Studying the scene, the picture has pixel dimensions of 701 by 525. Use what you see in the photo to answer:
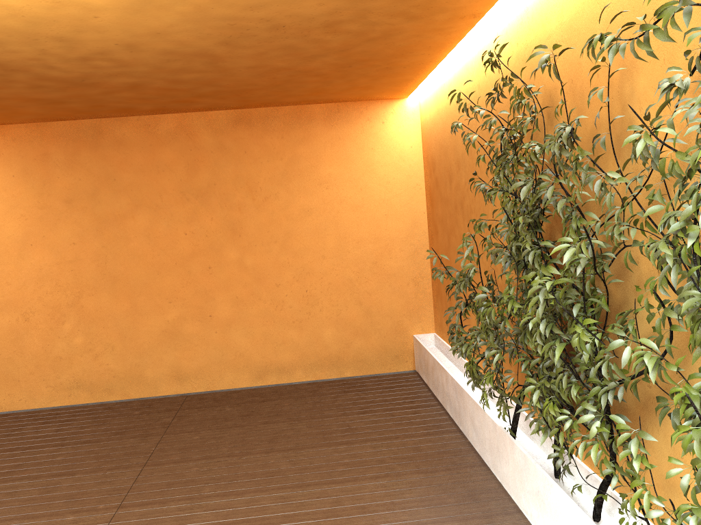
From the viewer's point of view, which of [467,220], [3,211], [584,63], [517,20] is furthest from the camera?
[3,211]

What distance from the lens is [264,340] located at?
6.65m

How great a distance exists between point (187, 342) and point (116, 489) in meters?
2.41

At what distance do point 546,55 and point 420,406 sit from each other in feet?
12.4

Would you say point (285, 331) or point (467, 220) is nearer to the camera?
point (467, 220)

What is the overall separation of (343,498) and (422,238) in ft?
11.3

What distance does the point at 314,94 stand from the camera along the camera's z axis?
596cm

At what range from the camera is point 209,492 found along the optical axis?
13.5 ft

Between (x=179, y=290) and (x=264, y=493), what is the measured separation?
305 cm

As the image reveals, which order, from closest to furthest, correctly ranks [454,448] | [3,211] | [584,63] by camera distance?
[584,63] → [454,448] → [3,211]

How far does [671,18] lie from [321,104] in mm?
5113

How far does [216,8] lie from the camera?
3319 millimetres

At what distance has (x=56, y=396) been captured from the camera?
6509 millimetres

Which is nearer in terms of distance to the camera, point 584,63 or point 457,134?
point 584,63

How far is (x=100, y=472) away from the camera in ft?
15.1

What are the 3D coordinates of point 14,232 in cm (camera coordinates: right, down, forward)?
(-351, -32, 634)

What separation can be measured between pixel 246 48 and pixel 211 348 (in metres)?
3.53

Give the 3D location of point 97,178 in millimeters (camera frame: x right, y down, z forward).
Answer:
(-2651, -886, 6362)

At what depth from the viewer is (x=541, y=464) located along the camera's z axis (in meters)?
3.59

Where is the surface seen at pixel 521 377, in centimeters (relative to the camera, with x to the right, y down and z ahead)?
(116, 78, 409)

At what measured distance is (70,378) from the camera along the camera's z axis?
21.3 ft

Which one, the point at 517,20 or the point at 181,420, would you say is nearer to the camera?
the point at 517,20

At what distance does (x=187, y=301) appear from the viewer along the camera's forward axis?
6.55 m
